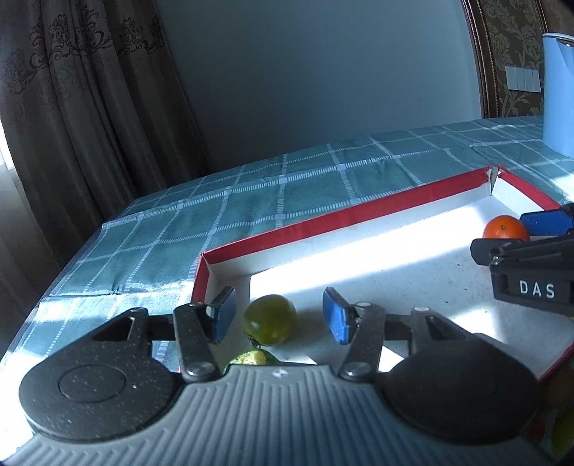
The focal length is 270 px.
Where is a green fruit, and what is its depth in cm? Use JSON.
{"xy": [270, 319], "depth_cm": 15.6}
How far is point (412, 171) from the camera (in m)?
0.333
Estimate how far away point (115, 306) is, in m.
0.245
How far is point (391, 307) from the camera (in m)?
0.166
